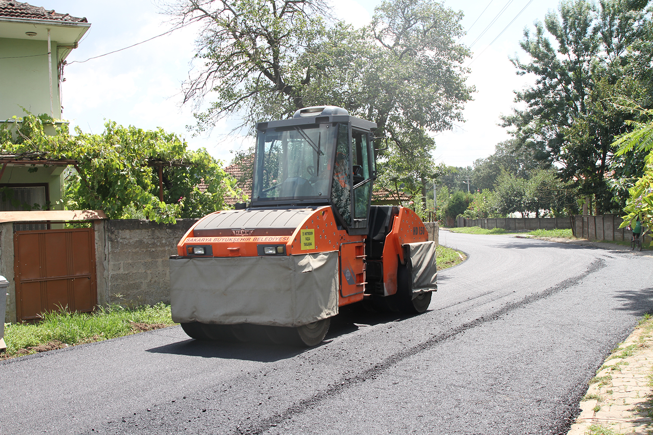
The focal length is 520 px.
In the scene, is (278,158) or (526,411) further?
(278,158)

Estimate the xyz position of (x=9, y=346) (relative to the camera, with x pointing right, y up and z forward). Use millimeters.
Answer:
(-4185, -1705, 6859)

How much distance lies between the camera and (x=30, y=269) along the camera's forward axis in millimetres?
8625

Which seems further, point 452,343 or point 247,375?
point 452,343

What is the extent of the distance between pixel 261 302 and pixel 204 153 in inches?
249

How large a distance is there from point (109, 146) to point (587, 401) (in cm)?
870

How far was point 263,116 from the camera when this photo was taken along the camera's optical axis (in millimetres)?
16562

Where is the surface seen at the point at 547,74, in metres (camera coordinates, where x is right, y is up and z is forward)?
(14.07, 9.14, 33.06)

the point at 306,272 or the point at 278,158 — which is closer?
the point at 306,272

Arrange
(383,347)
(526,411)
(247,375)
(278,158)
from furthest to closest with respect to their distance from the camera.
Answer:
(278,158), (383,347), (247,375), (526,411)

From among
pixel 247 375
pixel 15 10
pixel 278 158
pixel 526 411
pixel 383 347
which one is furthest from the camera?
pixel 15 10

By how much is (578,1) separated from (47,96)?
30.8 meters

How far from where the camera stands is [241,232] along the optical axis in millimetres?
6625

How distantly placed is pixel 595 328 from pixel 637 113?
20.0 metres

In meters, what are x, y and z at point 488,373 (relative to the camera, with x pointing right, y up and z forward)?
(1.64, -1.59, 5.27)

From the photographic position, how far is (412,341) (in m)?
6.75

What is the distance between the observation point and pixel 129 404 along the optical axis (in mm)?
4664

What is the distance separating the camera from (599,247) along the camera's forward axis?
2383 cm

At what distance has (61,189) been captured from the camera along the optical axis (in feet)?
46.8

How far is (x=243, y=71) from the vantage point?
16.7 m

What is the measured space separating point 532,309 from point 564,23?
29.5 m

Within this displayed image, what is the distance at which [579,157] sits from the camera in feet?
91.4

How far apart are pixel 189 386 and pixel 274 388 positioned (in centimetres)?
86
